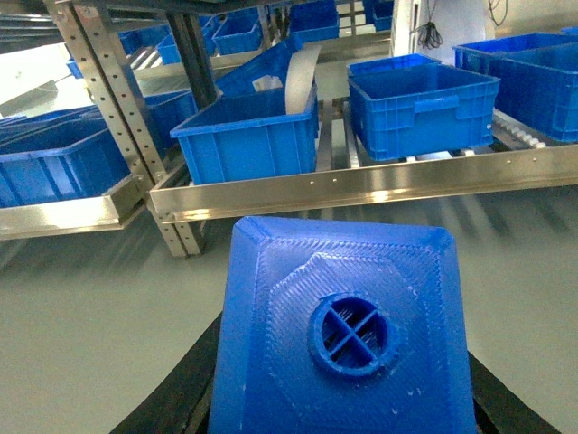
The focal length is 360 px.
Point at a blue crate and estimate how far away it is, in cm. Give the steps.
Position in the image: (341, 339)
Endpoints: (221, 325), (463, 325)
Size in the image = 463 - 221 = 242 px
True size: about 4.4 cm
Distance from the camera = focal length * true size / size in the image = 360 * 4.4 / 242 = 6.5 cm
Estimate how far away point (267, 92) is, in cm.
129.6
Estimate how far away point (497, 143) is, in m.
0.932
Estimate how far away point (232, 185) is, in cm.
95.2
